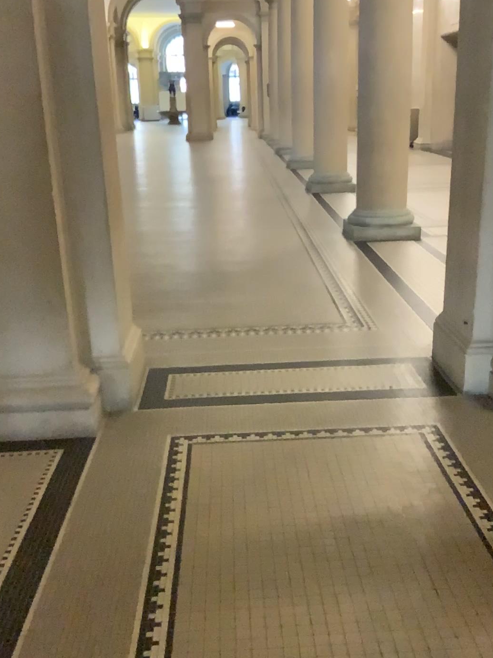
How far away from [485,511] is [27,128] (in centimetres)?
239

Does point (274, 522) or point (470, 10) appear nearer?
point (274, 522)

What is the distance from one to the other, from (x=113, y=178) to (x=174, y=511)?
5.93 ft

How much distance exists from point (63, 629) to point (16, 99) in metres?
2.12

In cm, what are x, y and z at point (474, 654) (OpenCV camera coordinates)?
(61, 88, 201)

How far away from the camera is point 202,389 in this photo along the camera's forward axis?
397 cm

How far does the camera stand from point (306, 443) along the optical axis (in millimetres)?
3333

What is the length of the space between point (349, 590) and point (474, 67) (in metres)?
2.59

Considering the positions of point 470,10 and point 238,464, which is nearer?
point 238,464

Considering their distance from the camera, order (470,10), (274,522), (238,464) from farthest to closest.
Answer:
(470,10) > (238,464) > (274,522)

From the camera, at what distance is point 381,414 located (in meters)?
3.58

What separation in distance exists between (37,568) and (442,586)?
50.9 inches

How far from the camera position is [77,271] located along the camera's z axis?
355 cm

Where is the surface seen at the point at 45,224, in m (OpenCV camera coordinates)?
(-0.88, -0.45, 3.38)

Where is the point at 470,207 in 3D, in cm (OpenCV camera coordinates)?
(113, -61, 382)

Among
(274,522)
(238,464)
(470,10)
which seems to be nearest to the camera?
(274,522)

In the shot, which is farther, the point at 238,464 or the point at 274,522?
the point at 238,464

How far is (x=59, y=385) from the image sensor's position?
3494 mm

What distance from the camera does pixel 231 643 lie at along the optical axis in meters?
2.11

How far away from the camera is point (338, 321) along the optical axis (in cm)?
498

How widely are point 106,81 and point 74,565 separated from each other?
2326 mm

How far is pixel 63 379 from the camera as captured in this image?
3.50 m

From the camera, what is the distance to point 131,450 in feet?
10.9
